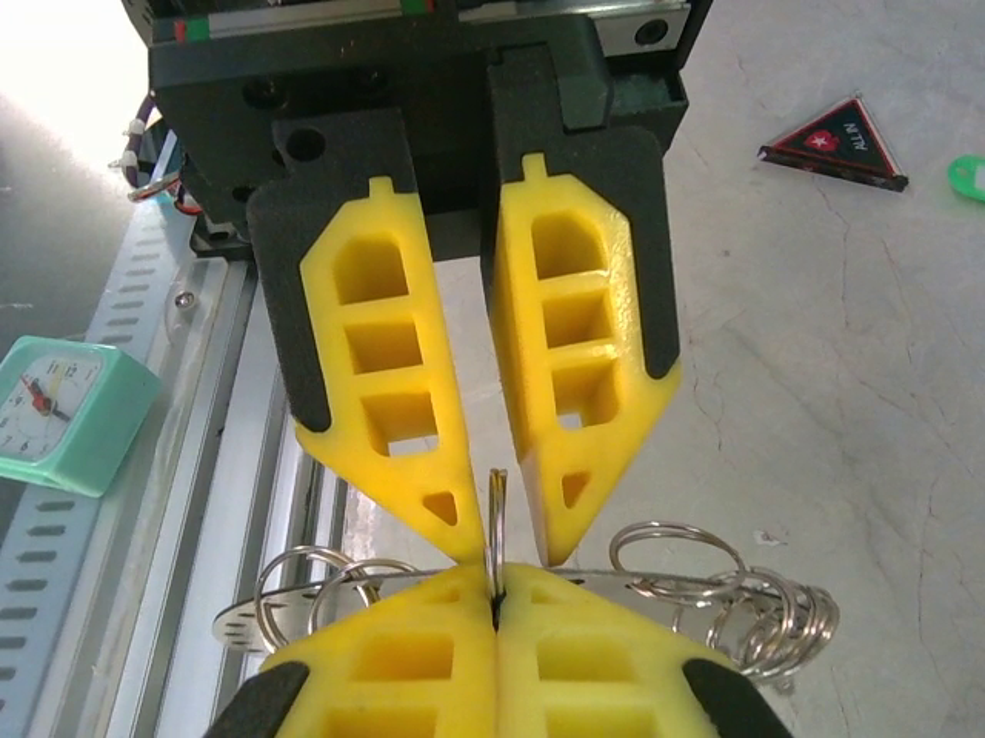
Query: Would a small pan to the left move the teal clock closer to the edge of the picture?
Result: no
Query: To keep the dark triangle tag @ [839, 145] from colliding with the teal clock, which sideways direction in the image should it not be moved, left or right?
Result: left
Query: Which way must the camera pan, left or right, for the dark triangle tag @ [839, 145] to leave the frame without ever passing the middle?
Result: left
